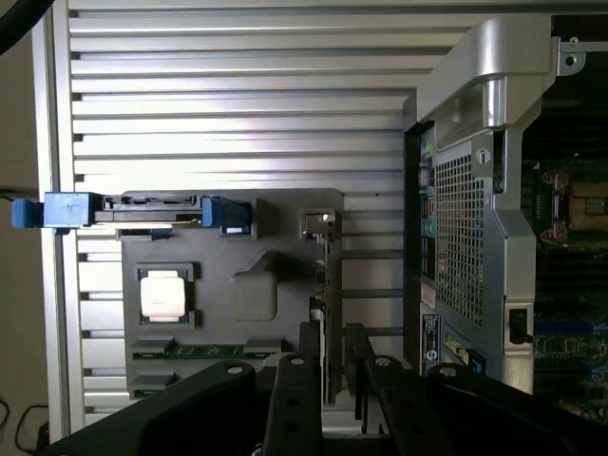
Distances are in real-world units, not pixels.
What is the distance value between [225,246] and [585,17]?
31.2cm

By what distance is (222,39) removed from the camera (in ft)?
1.20

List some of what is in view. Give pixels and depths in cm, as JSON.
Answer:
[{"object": "gpu", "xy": [324, 284], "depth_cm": 29.8}]

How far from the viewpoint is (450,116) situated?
10.98 inches

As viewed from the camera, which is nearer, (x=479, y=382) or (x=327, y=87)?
(x=479, y=382)

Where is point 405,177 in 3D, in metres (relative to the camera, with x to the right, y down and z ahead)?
(0.097, -0.052, 0.354)

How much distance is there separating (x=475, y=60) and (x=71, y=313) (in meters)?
0.42

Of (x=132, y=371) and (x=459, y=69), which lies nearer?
(x=459, y=69)

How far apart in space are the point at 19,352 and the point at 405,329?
1506 millimetres

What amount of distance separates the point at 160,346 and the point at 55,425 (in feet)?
0.53

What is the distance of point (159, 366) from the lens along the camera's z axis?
0.37 m

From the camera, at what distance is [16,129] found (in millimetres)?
1271

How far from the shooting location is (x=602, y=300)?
0.35 meters

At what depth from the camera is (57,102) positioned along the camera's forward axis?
371 mm

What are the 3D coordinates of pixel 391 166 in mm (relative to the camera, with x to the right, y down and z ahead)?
(88, -65, 371)

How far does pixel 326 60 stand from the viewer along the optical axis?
0.36 metres

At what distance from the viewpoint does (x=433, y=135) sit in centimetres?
31.8

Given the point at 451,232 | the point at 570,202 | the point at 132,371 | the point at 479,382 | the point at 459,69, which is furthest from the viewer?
the point at 132,371
